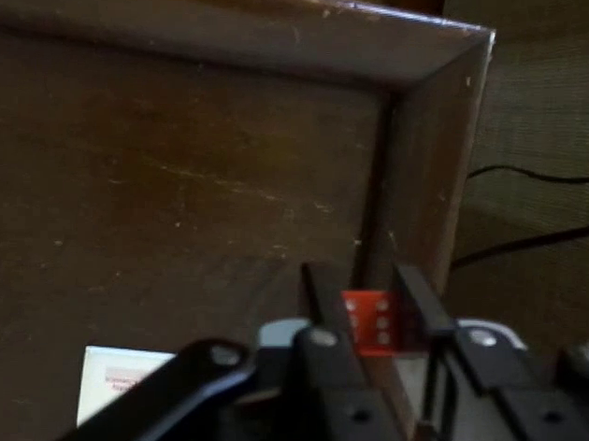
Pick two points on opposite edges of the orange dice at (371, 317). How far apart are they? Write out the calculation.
Real size ≈ 1.6 cm
Edges: (369, 291), (376, 357)
Size in pixels = √((376 − 369)² + (357 − 291)²) = 66 px
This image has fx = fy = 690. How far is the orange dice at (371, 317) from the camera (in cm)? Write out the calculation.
Distance = focal length × real size ÷ size in pixels = 690 × 1.6 ÷ 66 = 16.7 cm
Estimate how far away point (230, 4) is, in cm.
27.9
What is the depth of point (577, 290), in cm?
55.6
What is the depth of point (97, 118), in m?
0.302
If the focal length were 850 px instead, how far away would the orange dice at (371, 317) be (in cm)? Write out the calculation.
Distance = focal length × real size ÷ size in pixels = 850 × 1.6 ÷ 66 = 20.6 cm
